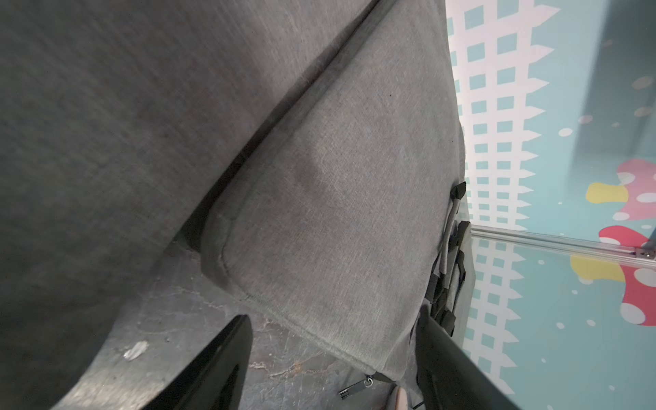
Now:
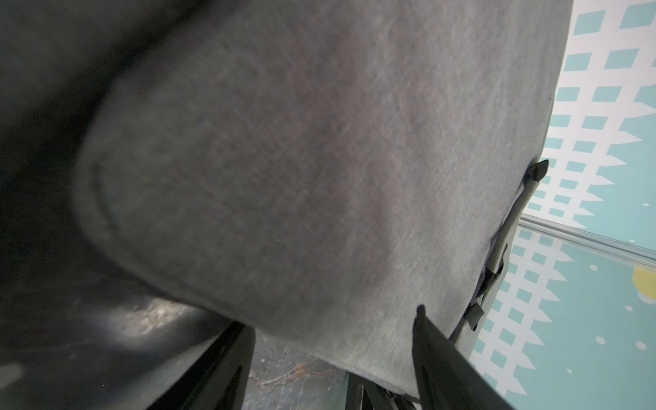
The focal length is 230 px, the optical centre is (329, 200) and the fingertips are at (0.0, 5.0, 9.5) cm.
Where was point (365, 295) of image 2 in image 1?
[334, 295]
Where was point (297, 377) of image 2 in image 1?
[296, 373]
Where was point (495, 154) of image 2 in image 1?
[417, 189]
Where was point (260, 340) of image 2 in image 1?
[265, 338]
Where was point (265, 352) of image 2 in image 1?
[272, 347]
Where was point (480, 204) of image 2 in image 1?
[416, 224]
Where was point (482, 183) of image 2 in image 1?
[412, 210]
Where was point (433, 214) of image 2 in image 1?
[374, 239]
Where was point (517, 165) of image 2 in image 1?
[441, 190]
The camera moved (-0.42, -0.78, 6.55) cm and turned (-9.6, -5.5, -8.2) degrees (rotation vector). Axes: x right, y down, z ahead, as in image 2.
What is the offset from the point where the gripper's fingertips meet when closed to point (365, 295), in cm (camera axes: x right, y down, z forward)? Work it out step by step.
Match in image 1: (334, 295)
Lens distortion: small
Without the rotation = (334, 295) rotated by (9.6, 5.5, 8.2) degrees = (345, 254)
Parallax in y = 254 − 295 = -41 px
Pixels from centre = 254 − 200 = 54 px
Depth = (focal length × move down − pixels from centre × move ahead) / parallax = (230 × (-0.78) − 54 × 6.55) / (-41) = (-179.4 − 353.7) / (-41) = -533.1 / (-41) = 13.0 cm
Right of the camera ≈ 2.0 cm
Down from the camera ≈ 5.0 cm
From the fingertips = (right, down, depth) − fingertips = (2.0, 5.0, 13.0) − (0.0, 5.0, 9.5) = (2.0, 0.0, 3.5) cm
Between the fingers? no
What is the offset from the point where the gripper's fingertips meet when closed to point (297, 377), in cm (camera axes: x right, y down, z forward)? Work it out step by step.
Match in image 1: (296, 373)
Lens distortion: small
Without the rotation = (296, 373) rotated by (9.6, 5.5, 8.2) degrees = (301, 313)
Parallax in y = 313 − 377 = -64 px
Pixels from centre = 313 − 200 = 113 px
Depth = (focal length × move down − pixels from centre × move ahead) / parallax = (230 × (-0.78) − 113 × 6.55) / (-64) = (-179.4 − 740.15) / (-64) = -919.55 / (-64) = 14.4 cm
Right of the camera ≈ -2.0 cm
Down from the camera ≈ 10.4 cm
From the fingertips = (right, down, depth) − fingertips = (-2.0, 10.4, 14.4) − (0.0, 5.0, 9.5) = (-2.0, 5.4, 4.9) cm
Between the fingers? no
